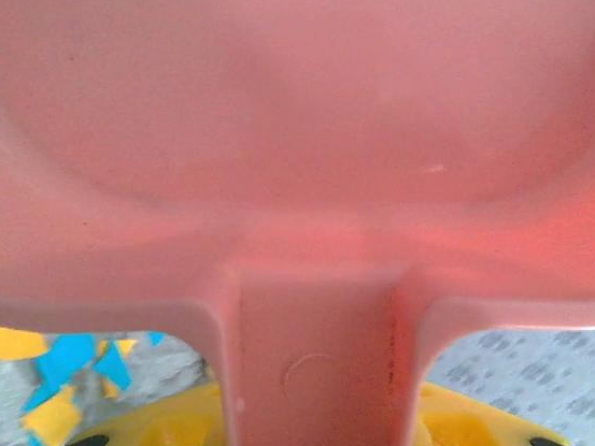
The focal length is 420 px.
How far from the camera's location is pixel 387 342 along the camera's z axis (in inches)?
2.22

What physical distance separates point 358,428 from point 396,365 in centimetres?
1.2

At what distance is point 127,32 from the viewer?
0.249ft

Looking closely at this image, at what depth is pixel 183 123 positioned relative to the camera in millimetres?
80

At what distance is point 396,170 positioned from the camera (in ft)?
0.261

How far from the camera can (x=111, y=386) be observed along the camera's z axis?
0.535m

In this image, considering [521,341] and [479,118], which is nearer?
[479,118]

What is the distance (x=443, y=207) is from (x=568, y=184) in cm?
2.2

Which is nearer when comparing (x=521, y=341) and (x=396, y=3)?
(x=396, y=3)

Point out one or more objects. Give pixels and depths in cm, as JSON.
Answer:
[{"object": "dustpan", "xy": [306, 139], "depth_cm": 8.0}]

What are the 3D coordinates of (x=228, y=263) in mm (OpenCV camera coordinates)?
(-10, 6, 62)

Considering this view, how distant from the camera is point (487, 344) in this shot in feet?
2.471

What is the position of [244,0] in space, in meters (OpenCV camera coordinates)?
(-0.009, -0.039, 0.074)

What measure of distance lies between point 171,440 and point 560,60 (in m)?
0.093

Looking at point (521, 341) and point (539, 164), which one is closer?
point (539, 164)

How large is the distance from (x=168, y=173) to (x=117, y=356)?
0.547m

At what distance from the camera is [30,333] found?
447mm

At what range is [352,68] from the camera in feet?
0.251
